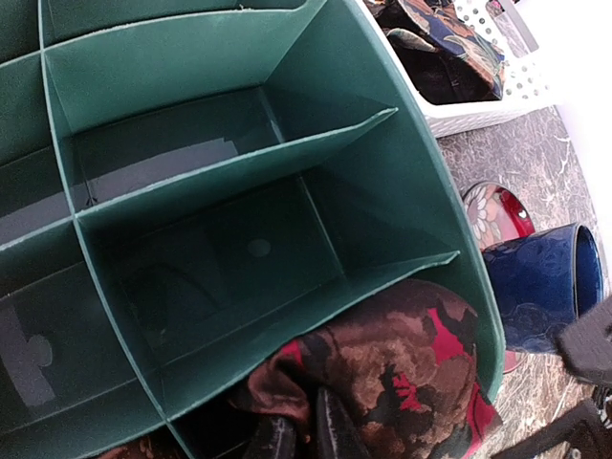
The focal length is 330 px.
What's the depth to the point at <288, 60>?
about 15.2 centimetres
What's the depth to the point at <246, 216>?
about 16.0 centimetres
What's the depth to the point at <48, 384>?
about 10.5 centimetres
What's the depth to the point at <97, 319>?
about 12.2 centimetres
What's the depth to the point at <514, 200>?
about 25.3 centimetres
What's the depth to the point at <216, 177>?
about 10.4 centimetres
